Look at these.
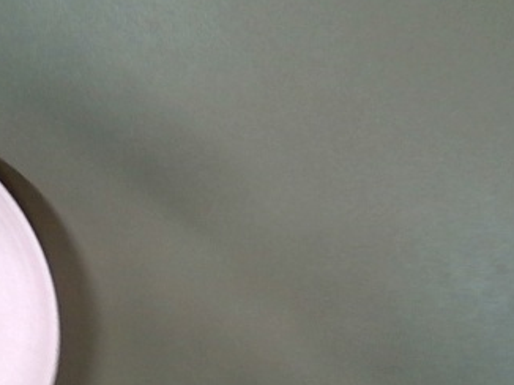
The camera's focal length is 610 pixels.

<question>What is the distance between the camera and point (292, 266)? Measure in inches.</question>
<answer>11.4 inches.</answer>
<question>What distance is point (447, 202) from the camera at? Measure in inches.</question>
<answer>11.2 inches.</answer>
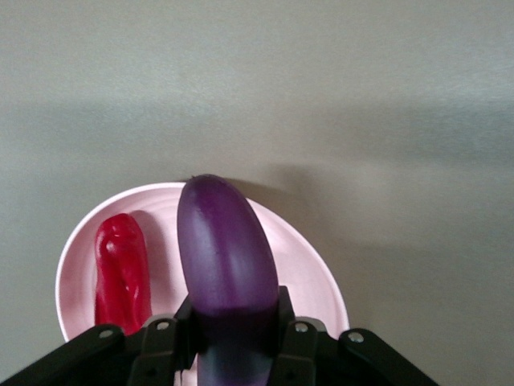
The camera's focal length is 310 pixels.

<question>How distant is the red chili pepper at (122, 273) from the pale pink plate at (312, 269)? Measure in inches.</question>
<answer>4.6 inches.</answer>
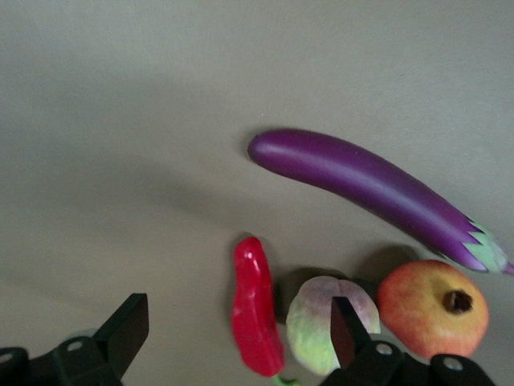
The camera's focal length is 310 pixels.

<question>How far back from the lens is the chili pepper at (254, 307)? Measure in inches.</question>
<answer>10.2 inches.</answer>
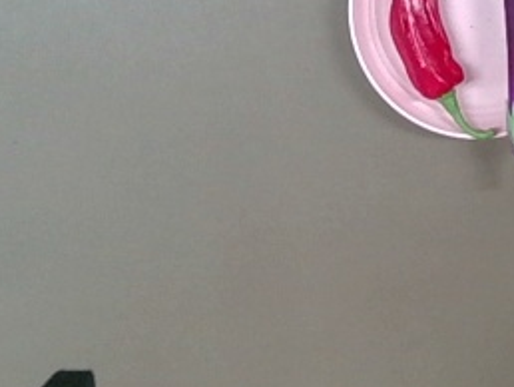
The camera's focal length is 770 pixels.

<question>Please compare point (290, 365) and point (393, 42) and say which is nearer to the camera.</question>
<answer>Point (393, 42).</answer>
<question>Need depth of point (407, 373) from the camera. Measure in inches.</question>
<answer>26.8 inches.</answer>
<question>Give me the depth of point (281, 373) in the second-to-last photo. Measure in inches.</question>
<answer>12.6 inches.</answer>
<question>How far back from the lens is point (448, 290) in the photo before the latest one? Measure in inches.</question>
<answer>8.8 inches.</answer>
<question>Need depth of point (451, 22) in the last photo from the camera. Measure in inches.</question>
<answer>22.9 inches.</answer>
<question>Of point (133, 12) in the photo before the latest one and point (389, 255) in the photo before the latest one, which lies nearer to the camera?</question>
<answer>Point (133, 12) in the photo before the latest one.</answer>
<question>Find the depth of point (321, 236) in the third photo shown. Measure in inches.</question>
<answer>10.8 inches.</answer>
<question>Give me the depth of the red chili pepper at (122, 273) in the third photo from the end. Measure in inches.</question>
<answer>7.6 inches.</answer>
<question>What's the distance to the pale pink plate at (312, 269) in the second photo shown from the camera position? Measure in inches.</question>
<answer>7.3 inches.</answer>
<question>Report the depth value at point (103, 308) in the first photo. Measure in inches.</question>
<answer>11.6 inches.</answer>
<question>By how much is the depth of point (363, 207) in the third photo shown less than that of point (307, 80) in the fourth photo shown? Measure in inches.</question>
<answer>14.2 inches.</answer>
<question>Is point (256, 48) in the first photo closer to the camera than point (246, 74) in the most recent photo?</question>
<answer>Yes.</answer>
